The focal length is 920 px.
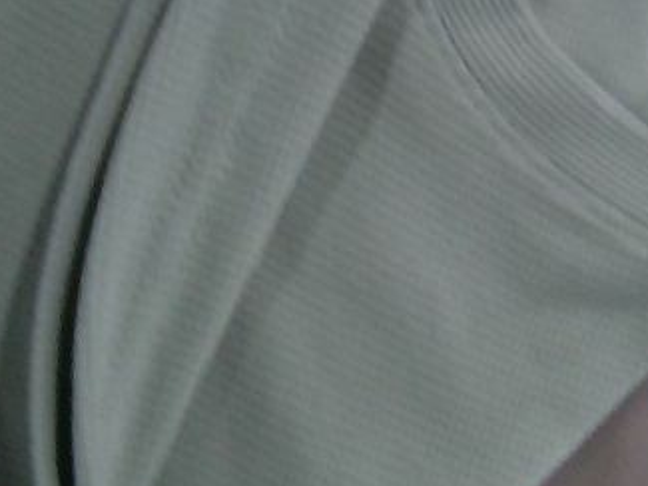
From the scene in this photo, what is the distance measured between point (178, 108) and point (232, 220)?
0.079 ft

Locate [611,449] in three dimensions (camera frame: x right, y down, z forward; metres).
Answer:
(0.063, 0.046, 0.198)

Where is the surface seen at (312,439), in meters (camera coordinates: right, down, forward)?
(-0.002, 0.040, 0.191)

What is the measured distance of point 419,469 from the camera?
19.3 centimetres

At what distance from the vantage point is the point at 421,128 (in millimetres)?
191

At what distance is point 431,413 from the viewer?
0.193 m

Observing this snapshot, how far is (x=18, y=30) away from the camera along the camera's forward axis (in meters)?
0.183

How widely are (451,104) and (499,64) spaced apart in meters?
0.013

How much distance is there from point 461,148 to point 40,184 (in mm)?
83

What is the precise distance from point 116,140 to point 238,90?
0.083 feet

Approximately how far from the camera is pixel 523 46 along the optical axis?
19.2 centimetres

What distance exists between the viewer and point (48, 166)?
7.25 inches

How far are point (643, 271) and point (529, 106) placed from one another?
43 millimetres

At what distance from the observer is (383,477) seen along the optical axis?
19.2 centimetres

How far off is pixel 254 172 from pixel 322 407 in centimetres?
5.0

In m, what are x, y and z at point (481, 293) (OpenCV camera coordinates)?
(0.033, 0.011, 0.193)

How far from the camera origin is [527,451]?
0.639 feet

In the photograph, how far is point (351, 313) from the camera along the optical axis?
19.1cm
